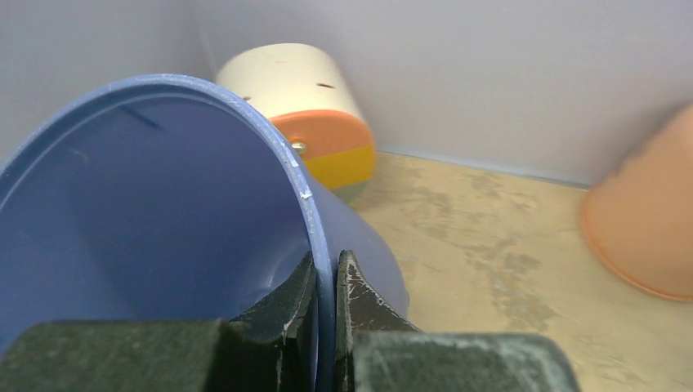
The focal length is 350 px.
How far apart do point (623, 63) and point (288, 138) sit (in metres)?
0.498

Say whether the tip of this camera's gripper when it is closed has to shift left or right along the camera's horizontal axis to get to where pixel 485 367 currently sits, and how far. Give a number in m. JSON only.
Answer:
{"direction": "right", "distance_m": 0.020}

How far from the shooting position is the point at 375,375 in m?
0.032

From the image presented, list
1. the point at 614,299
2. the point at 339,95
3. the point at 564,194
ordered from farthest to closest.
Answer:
the point at 564,194
the point at 614,299
the point at 339,95

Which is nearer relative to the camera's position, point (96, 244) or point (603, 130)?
point (96, 244)

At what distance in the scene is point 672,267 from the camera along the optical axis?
50.9cm

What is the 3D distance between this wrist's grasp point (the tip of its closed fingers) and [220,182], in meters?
0.135

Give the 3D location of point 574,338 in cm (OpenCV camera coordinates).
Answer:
(33.8, 21.0, 52.8)

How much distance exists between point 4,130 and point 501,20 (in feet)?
1.987

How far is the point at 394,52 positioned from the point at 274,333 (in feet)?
1.889

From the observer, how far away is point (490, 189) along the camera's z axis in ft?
2.239

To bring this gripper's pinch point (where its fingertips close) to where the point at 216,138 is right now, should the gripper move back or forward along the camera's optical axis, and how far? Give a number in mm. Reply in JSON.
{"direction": "forward", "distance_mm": 70}

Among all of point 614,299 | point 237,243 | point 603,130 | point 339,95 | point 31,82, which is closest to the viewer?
point 237,243

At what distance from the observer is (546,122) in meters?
0.612

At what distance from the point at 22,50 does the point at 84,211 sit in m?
0.241

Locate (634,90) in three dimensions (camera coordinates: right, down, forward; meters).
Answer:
(0.437, -0.169, 0.536)

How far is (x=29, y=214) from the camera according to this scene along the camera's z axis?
0.216 meters

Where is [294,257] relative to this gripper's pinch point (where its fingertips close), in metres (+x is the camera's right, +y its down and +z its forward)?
(-0.038, 0.023, 0.135)

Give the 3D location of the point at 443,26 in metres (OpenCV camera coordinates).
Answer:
(0.138, -0.260, 0.524)

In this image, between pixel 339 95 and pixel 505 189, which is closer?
pixel 339 95

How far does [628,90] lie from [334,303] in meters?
0.637

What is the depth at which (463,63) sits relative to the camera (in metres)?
0.562

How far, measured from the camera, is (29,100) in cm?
35.7

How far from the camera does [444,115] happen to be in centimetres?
64.7

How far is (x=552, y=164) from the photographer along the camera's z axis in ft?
2.238

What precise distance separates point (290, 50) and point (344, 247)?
45.2 centimetres

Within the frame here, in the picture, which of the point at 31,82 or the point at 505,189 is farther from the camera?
the point at 505,189
